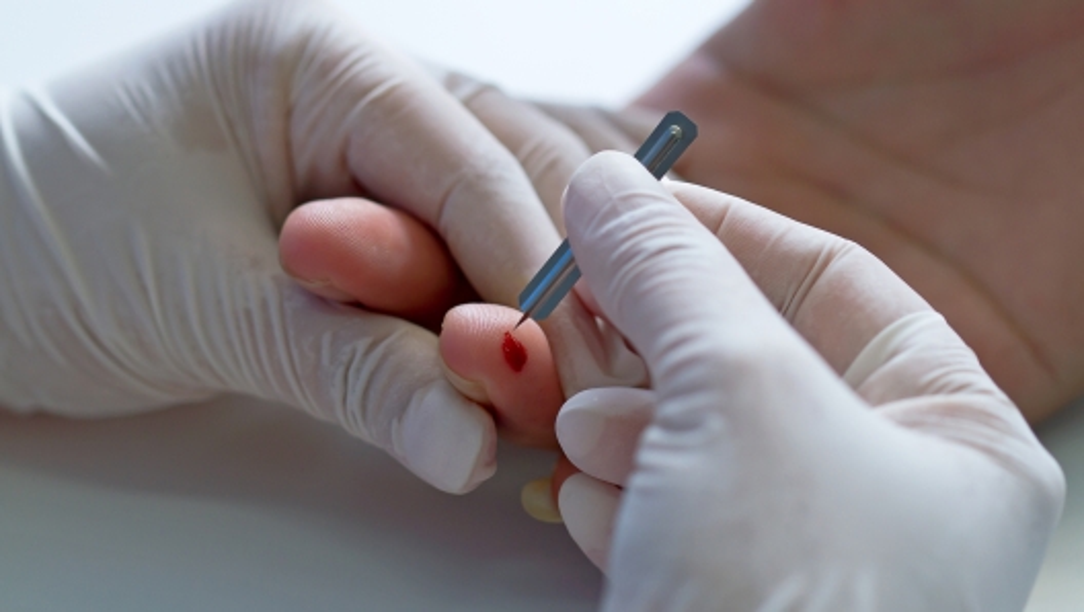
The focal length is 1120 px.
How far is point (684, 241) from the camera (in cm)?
14.0
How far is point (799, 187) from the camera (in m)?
0.231
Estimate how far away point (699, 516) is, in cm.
11.9
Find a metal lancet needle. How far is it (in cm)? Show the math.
Location: (563, 253)
Endpoints: (516, 325), (686, 118)
Apparent size = √((686 − 516)² + (325 − 118)²) = 268 px
Actual size ≈ 3.8 cm
Depth = focal length × actual size / apparent size = 1120 × 3.8 / 268 = 15.9 cm
